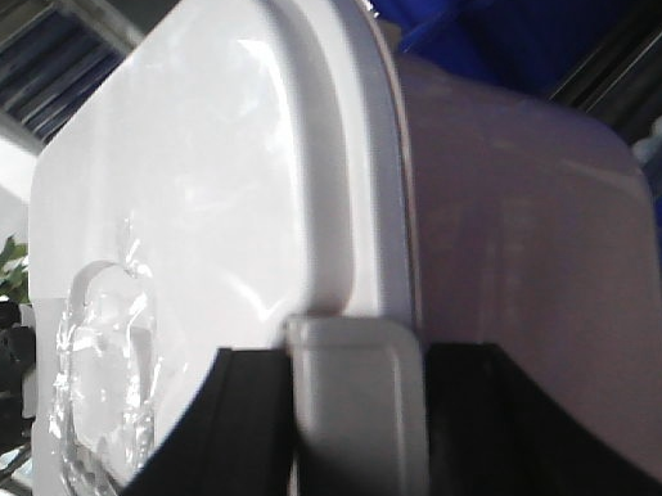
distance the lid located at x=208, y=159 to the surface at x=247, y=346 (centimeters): 4.1
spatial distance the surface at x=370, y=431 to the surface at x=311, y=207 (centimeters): 3.7
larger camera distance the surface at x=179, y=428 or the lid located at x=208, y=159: lid located at x=208, y=159
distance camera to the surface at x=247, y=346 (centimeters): 12.8
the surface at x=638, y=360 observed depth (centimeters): 16.7
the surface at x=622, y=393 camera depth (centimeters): 16.2
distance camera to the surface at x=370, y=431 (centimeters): 9.7
